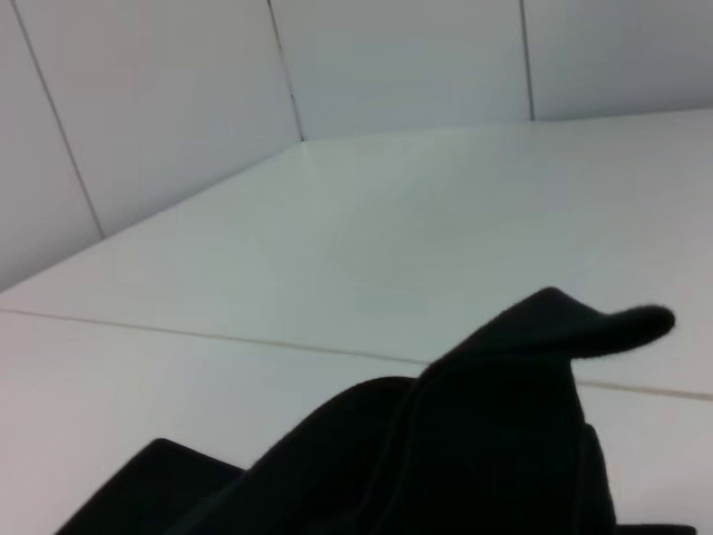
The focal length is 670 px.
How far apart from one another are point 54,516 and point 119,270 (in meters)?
0.408

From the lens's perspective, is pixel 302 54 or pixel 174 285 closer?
pixel 174 285

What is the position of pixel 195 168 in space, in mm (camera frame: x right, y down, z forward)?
(-243, -146, 981)

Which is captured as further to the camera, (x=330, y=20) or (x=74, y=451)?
(x=330, y=20)

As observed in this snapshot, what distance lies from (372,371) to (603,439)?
5.86 inches

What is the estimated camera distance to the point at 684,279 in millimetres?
448

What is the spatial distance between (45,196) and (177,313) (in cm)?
34.3

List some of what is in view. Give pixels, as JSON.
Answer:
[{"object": "peaked shirt cloth", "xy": [479, 436]}]

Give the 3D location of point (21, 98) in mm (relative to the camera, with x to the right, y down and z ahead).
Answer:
(-389, -195, 778)

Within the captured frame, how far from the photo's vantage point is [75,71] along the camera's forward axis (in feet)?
2.703

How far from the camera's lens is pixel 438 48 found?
0.939 m

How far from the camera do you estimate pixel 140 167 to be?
2.985ft

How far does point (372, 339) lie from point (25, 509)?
22.7 cm

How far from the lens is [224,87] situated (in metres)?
1.004

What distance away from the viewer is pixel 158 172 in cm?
93.2

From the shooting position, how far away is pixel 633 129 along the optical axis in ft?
2.593

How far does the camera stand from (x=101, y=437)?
1.381 ft

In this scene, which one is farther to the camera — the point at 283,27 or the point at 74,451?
the point at 283,27
